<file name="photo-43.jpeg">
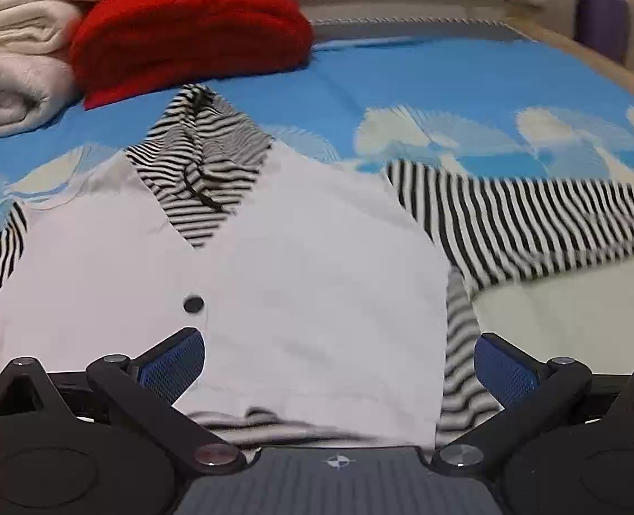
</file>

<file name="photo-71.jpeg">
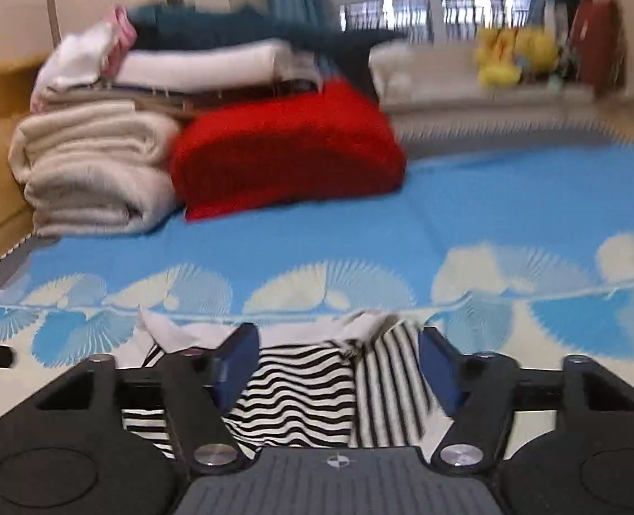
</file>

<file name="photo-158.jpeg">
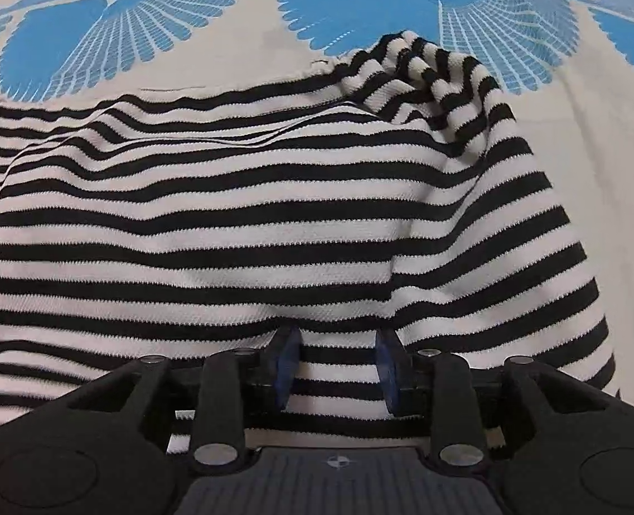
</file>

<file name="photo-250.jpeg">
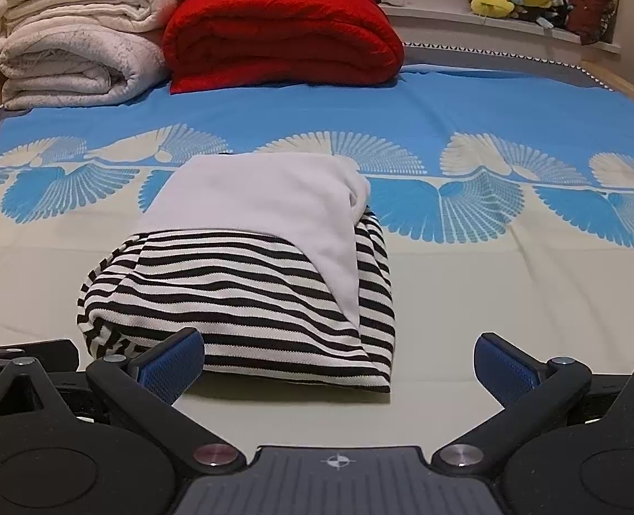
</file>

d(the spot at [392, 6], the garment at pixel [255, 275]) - 1.346 meters
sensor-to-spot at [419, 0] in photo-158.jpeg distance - 0.306 meters
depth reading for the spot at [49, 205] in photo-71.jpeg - 1.139 meters
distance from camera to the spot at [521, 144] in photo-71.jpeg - 1.201 meters
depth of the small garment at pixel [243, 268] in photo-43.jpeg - 0.442 meters
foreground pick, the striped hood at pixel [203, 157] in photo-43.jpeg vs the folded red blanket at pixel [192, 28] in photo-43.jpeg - The striped hood
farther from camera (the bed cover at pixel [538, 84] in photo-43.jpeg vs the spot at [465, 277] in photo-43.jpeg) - The bed cover at pixel [538, 84] in photo-43.jpeg
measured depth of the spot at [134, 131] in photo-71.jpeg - 1.055 meters
